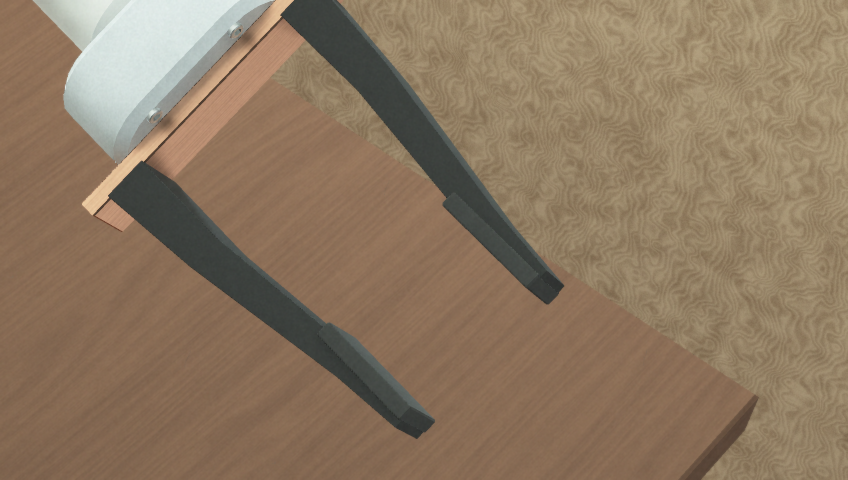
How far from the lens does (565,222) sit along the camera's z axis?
5.563 ft

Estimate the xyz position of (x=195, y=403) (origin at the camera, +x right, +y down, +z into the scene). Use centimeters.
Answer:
(-10.2, 7.3, 118.9)

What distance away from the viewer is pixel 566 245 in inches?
67.18

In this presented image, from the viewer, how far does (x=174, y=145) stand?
2.549 ft

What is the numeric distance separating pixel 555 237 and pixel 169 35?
3.140 ft

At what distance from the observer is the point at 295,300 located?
0.76m

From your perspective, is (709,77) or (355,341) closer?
(355,341)

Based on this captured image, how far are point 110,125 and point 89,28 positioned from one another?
0.03m

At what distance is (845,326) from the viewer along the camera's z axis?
1.60 m

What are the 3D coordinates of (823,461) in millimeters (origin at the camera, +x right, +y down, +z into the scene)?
(251, 139, 1672)

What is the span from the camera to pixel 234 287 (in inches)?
29.67

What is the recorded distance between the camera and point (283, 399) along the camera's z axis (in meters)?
1.20

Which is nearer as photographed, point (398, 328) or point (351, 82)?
point (351, 82)

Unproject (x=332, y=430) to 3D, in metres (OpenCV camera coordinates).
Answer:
(-0.041, 0.086, 1.193)

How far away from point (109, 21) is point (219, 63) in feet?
0.12

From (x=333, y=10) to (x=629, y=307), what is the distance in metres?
0.96

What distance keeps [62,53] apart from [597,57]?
397 millimetres

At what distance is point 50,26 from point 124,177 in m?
0.58

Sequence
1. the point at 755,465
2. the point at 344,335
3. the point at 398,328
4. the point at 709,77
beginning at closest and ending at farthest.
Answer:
the point at 344,335
the point at 398,328
the point at 709,77
the point at 755,465

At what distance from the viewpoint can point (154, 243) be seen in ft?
4.10

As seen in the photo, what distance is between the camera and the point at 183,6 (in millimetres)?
767

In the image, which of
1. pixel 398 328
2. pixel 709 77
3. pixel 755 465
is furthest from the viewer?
pixel 755 465

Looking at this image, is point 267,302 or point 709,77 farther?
point 709,77
